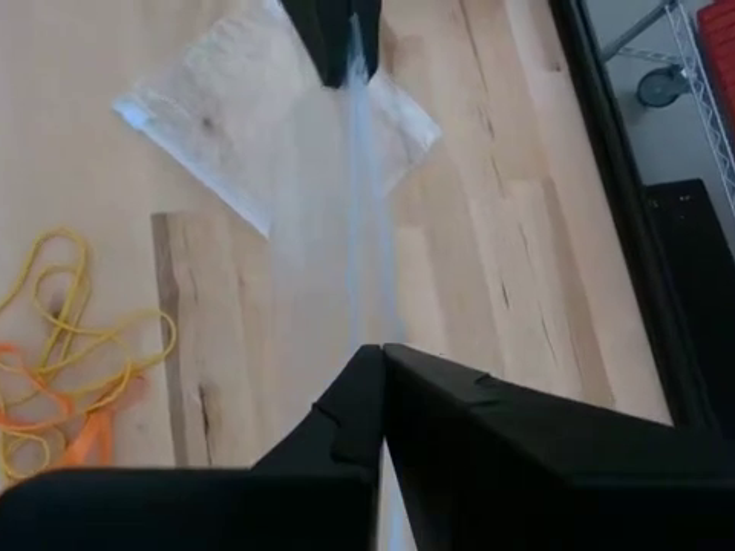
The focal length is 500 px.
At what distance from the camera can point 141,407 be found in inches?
9.77

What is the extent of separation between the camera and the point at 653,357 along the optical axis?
0.403m

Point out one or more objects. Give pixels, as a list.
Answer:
- rubber bands (22, 381)
- empty clear bag (253, 130)

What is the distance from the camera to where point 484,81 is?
40.6 cm

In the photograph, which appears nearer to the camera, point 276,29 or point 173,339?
point 173,339

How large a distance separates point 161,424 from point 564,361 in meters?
0.274

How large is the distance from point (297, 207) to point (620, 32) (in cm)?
149.7

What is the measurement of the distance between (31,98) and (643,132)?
5.800 feet

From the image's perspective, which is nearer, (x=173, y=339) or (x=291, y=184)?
(x=173, y=339)

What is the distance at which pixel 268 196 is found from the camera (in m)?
0.306

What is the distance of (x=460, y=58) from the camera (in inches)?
15.83

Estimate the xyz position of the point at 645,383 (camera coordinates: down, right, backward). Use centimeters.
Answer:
(8.3, 21.2, -39.3)

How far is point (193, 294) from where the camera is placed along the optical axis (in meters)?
0.273

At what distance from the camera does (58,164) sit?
262 mm

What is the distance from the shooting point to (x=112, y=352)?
249mm

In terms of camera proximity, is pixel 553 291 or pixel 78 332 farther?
pixel 553 291

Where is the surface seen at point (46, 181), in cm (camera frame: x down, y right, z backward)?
(-5.1, -17.5, -25.7)

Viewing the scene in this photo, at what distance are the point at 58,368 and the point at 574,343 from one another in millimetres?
336
